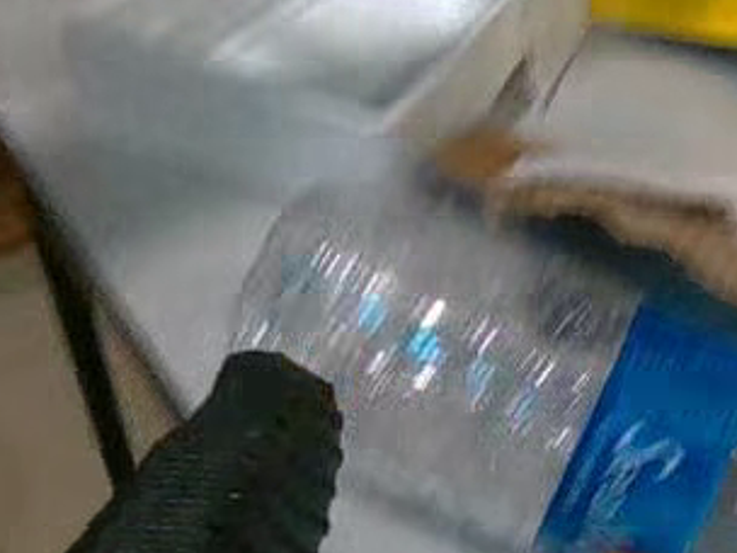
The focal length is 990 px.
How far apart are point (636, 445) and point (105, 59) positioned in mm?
194

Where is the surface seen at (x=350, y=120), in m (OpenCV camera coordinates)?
(-0.004, -0.040, 0.259)

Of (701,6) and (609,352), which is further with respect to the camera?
(701,6)

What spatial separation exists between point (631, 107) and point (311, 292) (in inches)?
6.35

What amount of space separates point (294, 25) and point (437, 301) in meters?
0.195

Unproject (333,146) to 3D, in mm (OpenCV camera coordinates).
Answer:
(-9, -34, 268)

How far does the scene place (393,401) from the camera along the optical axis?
187 mm

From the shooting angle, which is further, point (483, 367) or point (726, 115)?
point (726, 115)

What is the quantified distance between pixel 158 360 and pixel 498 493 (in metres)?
0.093

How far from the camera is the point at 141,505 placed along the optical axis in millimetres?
74

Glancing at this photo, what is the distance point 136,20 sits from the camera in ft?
1.058

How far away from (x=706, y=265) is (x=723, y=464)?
5.3 cm

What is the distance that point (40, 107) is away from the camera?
12.88 inches

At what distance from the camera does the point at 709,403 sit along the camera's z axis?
0.159 metres

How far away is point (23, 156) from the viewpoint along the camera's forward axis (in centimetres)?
30.8

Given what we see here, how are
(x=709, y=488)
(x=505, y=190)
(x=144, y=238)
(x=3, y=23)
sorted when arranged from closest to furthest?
(x=709, y=488) → (x=505, y=190) → (x=144, y=238) → (x=3, y=23)

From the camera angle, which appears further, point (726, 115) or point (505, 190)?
point (726, 115)

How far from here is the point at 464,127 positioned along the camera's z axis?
0.285 m

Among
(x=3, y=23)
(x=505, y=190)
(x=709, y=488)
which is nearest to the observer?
(x=709, y=488)

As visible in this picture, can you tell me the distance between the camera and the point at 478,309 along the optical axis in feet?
0.603

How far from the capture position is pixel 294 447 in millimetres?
89

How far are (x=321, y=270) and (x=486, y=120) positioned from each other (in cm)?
11.9

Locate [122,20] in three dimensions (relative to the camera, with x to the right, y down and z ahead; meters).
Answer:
(-0.074, -0.078, 0.319)
